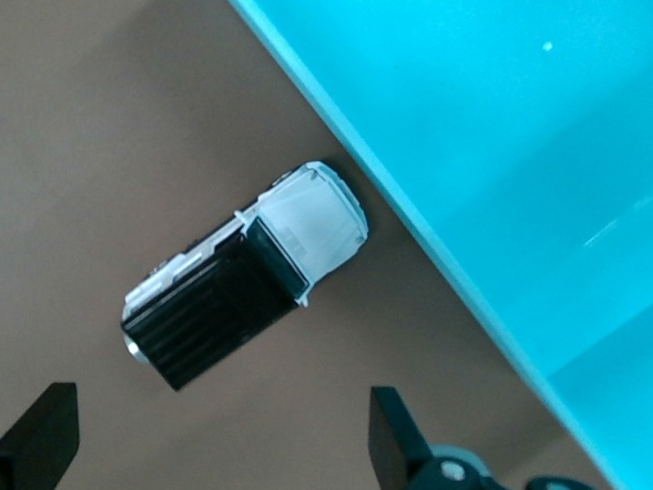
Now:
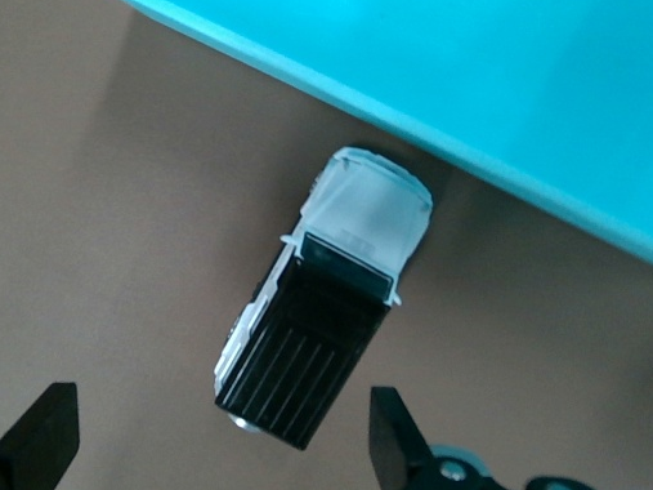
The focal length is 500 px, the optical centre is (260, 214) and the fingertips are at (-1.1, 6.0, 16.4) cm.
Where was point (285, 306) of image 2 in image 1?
[215, 269]
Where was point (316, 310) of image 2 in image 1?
[238, 283]
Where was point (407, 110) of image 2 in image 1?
[381, 153]
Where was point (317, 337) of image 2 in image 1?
[229, 305]
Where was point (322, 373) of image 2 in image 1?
[220, 335]
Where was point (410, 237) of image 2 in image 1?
[336, 257]
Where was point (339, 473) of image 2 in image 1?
[194, 422]
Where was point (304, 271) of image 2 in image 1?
[243, 247]
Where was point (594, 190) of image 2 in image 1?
[492, 283]
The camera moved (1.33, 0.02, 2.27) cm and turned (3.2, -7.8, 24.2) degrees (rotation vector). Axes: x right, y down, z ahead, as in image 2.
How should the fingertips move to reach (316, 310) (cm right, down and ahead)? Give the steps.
In image 1: (238, 283)
Lens distortion: small
Corrected for the turn = (238, 283) rotated by (-3.2, 7.8, -24.2) degrees = (341, 300)
Disparity in x = 341 − 316 = 25 px
Pixels from centre = 341 − 260 = 81 px
Depth = (focal length × move right − pixels from centre × move ahead) ÷ disparity = (500 × 1.33 − 81 × 2.27) ÷ 25 = (665 − 183.87) ÷ 25 = 481.13 ÷ 25 = 19.2 cm
Right of the camera = (x − centre x) × depth ÷ focal length = (316 − 260) × 19.2 ÷ 500 = 2.2 cm
Down from the camera = (y − centre y) × depth ÷ focal length = (310 − 214) × 19.2 ÷ 500 = 3.7 cm
Offset = (right, down, depth) − fingertips = (2.2, 3.7, 19.2) − (-1.1, 6.0, 16.4) = (3.3, -2.3, 2.8) cm
Between the fingers? no
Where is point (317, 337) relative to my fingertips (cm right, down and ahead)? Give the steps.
In image 1: (229, 305)
Lens distortion: small
Corrected for the turn = (229, 305) rotated by (-3.2, 7.8, -24.2) degrees = (342, 325)
Disparity in x = 342 − 317 = 25 px
Pixels from centre = 342 − 260 = 82 px
Depth = (focal length × move right − pixels from centre × move ahead) ÷ disparity = (500 × 1.33 − 82 × 2.27) ÷ 25 = (665 − 186.14) ÷ 25 = 478.86 ÷ 25 = 19.2 cm
Right of the camera = (x − centre x) × depth ÷ focal length = (317 − 260) × 19.2 ÷ 500 = 2.2 cm
Down from the camera = (y − centre y) × depth ÷ focal length = (337 − 214) × 19.2 ÷ 500 = 4.7 cm
Offset = (right, down, depth) − fingertips = (2.2, 4.7, 19.2) − (-1.1, 6.0, 16.4) = (3.3, -1.3, 2.8) cm
Between the fingers? no
